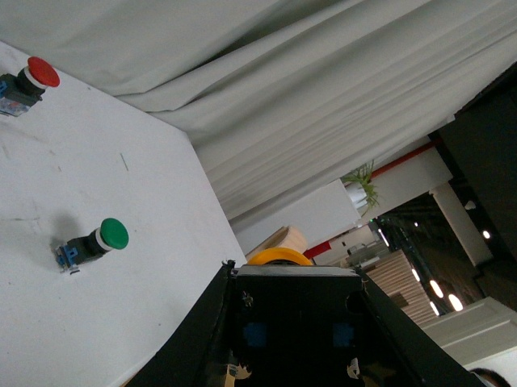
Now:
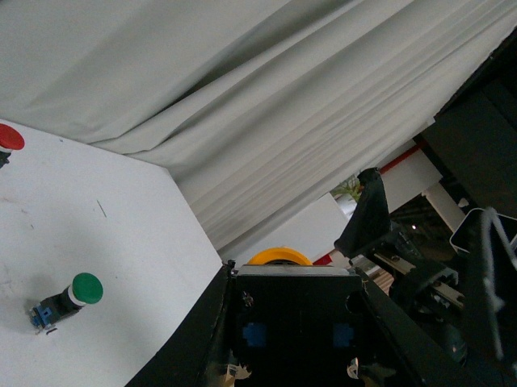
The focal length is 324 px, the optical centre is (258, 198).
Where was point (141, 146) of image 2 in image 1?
[165, 105]
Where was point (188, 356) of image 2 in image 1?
on the gripper
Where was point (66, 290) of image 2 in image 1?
[93, 233]
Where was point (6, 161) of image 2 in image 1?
[39, 98]
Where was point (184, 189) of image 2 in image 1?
[201, 156]
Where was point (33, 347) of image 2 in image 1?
[58, 285]
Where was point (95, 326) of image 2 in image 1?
[115, 274]
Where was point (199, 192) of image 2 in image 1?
[215, 161]
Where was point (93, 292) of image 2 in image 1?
[119, 238]
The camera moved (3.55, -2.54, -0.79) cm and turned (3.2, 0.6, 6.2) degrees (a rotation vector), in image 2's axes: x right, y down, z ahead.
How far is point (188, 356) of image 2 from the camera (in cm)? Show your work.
Match in image 1: it moves with the camera, so can't triangulate
Estimated depth ≈ 6.3 cm
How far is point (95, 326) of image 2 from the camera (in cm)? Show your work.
Match in image 1: (115, 274)
Lens distortion: small
With the camera's turn undone = (115, 274) rotated by (-3.2, -0.6, -6.2) degrees = (119, 309)
Disparity in x = 119 − 95 = 24 px
Pixels from centre = 119 − 258 = -139 px
Depth = (focal length × move right − pixels from centre × move ahead) / disparity = (324 × 3.55 − (-139) × (-0.79)) / 24 = (1150.2 − 109.81) / 24 = 1040.39 / 24 = 43.3 cm
